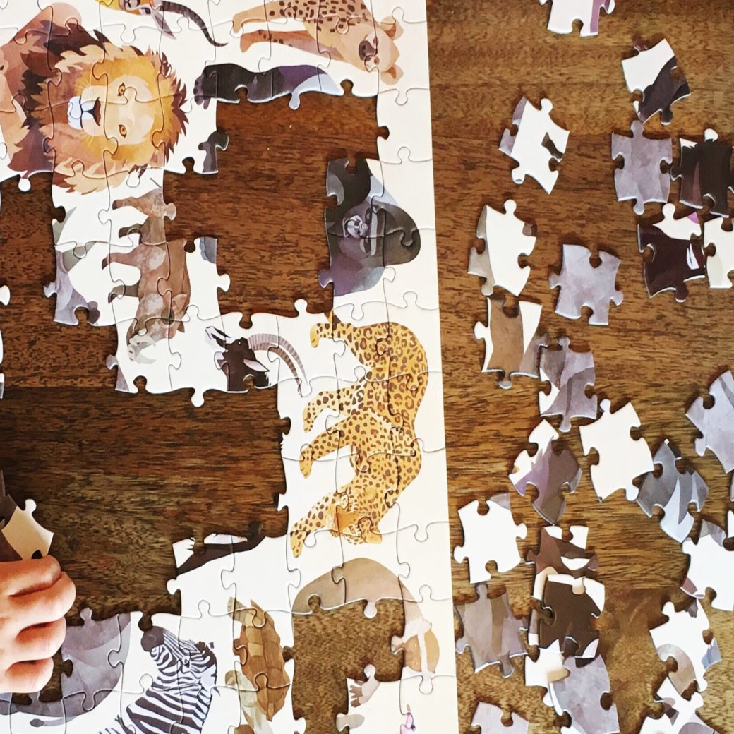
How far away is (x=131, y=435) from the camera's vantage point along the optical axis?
0.87m

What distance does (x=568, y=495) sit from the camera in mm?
903

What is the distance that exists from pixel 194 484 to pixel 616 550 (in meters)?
0.28

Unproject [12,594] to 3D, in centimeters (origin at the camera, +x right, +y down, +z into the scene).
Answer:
(-22, 14, 84)

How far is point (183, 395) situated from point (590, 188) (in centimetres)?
30

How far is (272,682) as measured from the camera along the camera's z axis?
34.0 inches

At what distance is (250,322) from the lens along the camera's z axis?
35.1 inches

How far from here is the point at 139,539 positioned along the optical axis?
34.2 inches

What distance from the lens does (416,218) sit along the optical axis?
91 centimetres

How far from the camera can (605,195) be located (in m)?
0.93

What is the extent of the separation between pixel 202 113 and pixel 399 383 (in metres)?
0.22

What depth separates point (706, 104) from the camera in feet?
3.11

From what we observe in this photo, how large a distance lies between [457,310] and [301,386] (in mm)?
115

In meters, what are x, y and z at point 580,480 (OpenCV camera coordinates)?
(0.14, 0.07, 0.90)

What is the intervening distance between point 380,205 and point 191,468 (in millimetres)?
213

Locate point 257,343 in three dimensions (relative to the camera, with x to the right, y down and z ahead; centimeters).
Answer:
(-7, -1, 89)

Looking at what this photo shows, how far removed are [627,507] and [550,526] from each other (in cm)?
5

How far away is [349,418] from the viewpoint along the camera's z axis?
0.89 m
